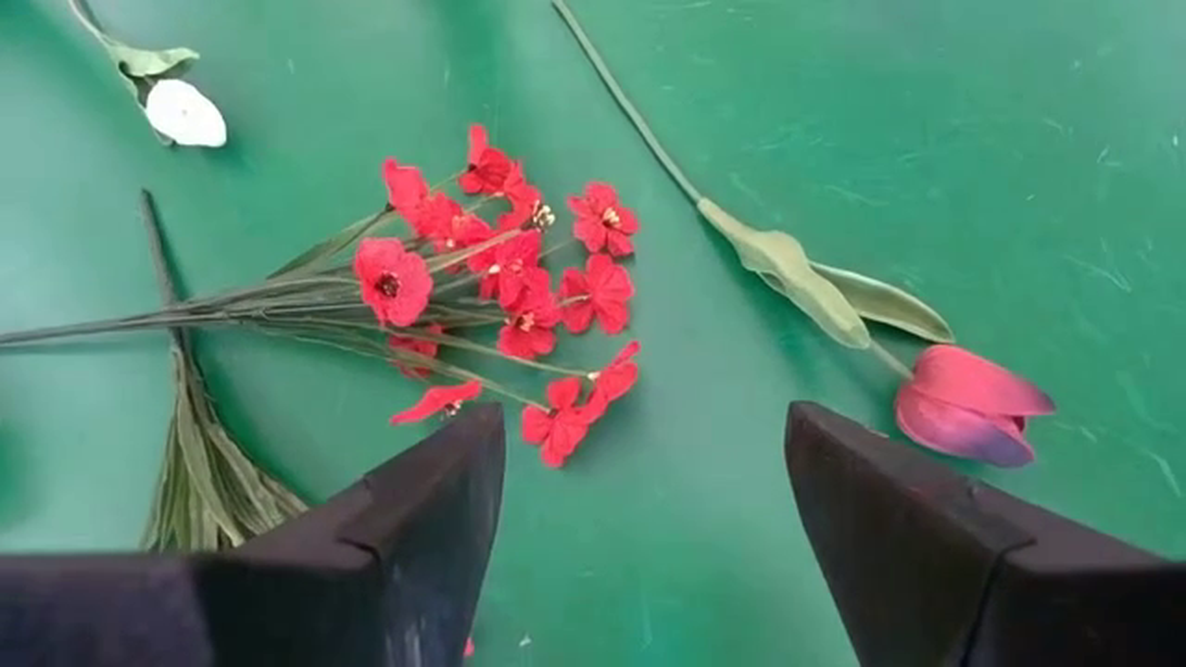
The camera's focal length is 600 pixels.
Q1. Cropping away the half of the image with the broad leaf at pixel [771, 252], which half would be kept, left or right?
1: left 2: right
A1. 1

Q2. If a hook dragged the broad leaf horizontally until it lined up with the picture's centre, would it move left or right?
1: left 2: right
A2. 1

